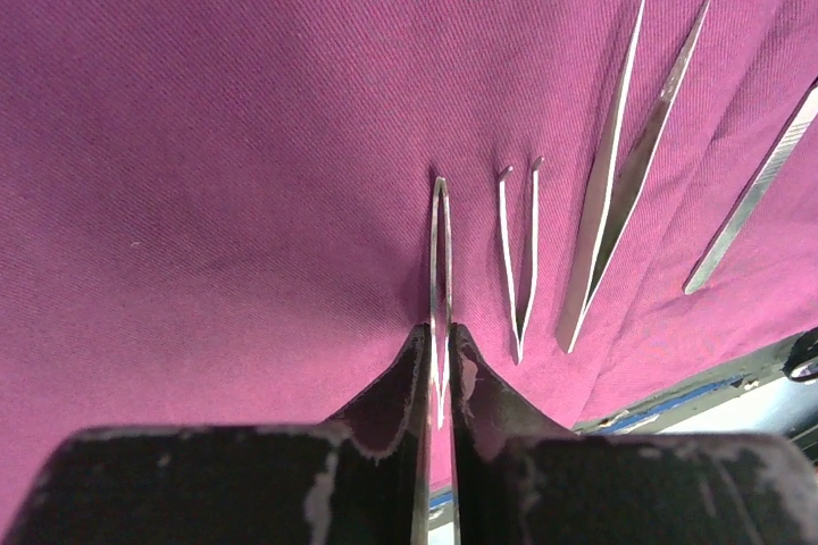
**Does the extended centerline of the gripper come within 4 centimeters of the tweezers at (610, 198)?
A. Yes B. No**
B

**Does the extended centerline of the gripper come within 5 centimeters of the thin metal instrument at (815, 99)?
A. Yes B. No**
B

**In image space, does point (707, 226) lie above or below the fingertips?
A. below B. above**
B

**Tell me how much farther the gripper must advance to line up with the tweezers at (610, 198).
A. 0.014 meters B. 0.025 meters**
B

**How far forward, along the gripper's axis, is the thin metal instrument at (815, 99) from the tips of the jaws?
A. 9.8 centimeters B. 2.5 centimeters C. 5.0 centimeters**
C

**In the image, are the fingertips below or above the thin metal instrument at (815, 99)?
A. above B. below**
B

